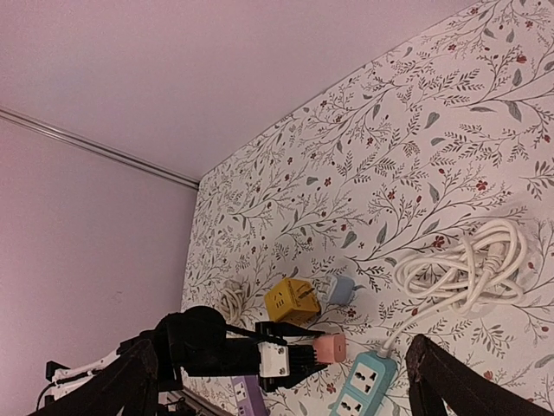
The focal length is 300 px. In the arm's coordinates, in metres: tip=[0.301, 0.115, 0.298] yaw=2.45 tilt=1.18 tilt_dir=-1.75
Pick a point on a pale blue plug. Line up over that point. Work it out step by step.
Pale blue plug: at (339, 290)
Where the gripper would land: (482, 330)
Gap right in the image ≈ -0.183 m
Gap up in the image ≈ 0.093 m
Image right, in the arm's axes = (cos(yaw), sin(yaw)) = (cos(2.45), sin(2.45)) = (-0.770, 0.638)
Image up, in the arm's axes = (-sin(yaw), cos(yaw)) = (-0.638, -0.770)
Move = gap right × image right + gap up × image up = -0.183 × (-0.770, 0.638) + 0.093 × (-0.638, -0.770) = (0.082, -0.188) m
Goal = tip + move = (0.301, 0.115) + (0.082, -0.188) = (0.383, -0.073) m
Distance to move = √(0.082² + (-0.188)²) = 0.205 m
Lined up already (within 0.02 m)? 0.205 ≥ 0.02, so no
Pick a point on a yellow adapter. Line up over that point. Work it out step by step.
Yellow adapter: at (290, 301)
Where the gripper would land: (482, 330)
Gap right in the image ≈ -0.250 m
Gap up in the image ≈ 0.086 m
Image right, in the arm's axes = (cos(yaw), sin(yaw)) = (cos(2.45), sin(2.45)) = (-0.770, 0.638)
Image up, in the arm's axes = (-sin(yaw), cos(yaw)) = (-0.638, -0.770)
Move = gap right × image right + gap up × image up = -0.250 × (-0.770, 0.638) + 0.086 × (-0.638, -0.770) = (0.138, -0.226) m
Goal = tip + move = (0.301, 0.115) + (0.138, -0.226) = (0.439, -0.111) m
Distance to move = √(0.138² + (-0.226)²) = 0.265 m
Lined up already (within 0.02 m)? 0.265 ≥ 0.02, so no
